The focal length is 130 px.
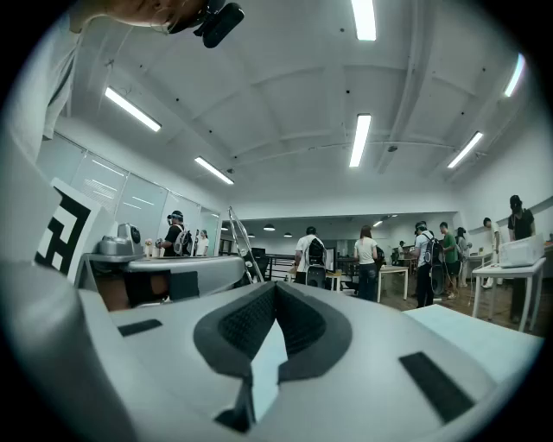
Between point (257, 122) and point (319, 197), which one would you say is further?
point (319, 197)

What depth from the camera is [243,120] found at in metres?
2.48

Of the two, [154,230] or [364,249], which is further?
[154,230]

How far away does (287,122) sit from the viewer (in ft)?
8.16

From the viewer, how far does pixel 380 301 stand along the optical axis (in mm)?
2093

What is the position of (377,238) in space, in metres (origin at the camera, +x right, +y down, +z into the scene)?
(4.715, 0.919, 5.128)

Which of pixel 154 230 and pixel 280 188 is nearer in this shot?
pixel 154 230

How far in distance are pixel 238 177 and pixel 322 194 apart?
9.789 feet

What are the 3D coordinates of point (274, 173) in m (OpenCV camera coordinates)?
(-0.041, -1.594, 4.469)

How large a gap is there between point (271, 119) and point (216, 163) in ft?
7.75

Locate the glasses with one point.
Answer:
(175, 214)

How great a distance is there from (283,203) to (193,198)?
10.144ft

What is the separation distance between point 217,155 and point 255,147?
124.7 centimetres

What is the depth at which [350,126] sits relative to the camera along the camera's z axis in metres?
2.27

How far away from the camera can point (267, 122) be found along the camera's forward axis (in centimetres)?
252.6

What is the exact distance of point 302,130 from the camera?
8.750ft

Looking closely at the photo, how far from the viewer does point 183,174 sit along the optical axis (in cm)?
369.6

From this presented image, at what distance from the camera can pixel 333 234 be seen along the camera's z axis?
580.8 cm
